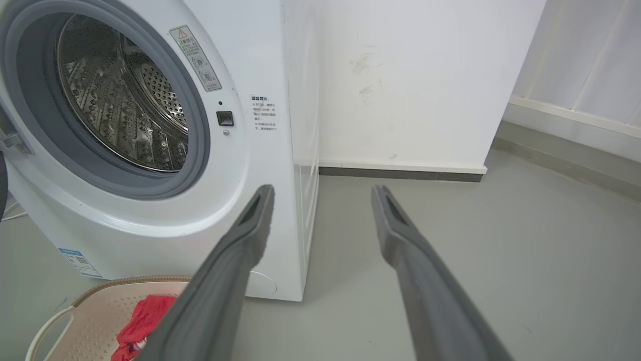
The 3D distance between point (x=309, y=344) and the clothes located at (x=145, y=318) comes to 34 centimeters.
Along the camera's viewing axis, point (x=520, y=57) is 78 centimeters out.
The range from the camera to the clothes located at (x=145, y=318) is 46 centimeters.
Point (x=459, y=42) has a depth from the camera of 77 centimeters.
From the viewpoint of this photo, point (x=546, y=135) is 127 centimeters away.
